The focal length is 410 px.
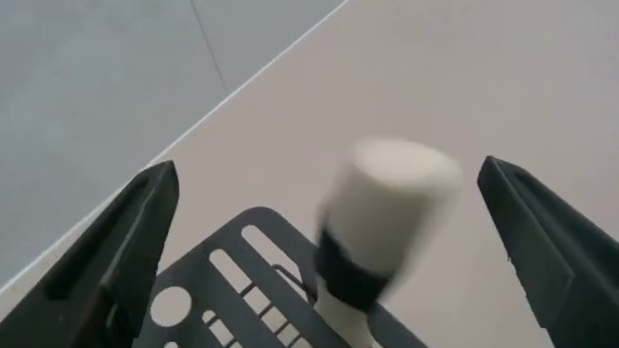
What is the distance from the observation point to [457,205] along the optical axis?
0.446 m

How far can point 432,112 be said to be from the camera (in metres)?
0.558

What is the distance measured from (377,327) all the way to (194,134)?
0.540 m

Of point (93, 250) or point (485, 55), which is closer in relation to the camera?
point (93, 250)

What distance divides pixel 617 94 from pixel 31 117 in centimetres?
72.3

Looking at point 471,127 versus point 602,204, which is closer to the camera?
point 602,204

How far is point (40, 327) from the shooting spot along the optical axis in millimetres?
70

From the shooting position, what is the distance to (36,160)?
0.454m

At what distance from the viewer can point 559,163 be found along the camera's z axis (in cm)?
47.1

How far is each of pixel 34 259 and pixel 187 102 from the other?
0.289m

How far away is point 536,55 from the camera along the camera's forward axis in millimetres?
649

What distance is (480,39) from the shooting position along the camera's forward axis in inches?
22.82

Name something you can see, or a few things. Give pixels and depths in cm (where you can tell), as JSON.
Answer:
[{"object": "white-handled utensil", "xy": [387, 199]}, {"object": "slotted top plate", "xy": [227, 313], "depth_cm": 14.9}]

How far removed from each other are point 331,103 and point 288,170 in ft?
0.365

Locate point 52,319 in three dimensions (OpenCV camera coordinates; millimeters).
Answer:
(-47, 27, 72)

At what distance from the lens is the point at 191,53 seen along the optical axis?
592 mm

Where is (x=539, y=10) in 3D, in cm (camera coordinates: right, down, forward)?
(36.5, -25.9, 66.2)

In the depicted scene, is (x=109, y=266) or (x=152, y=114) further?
(x=152, y=114)
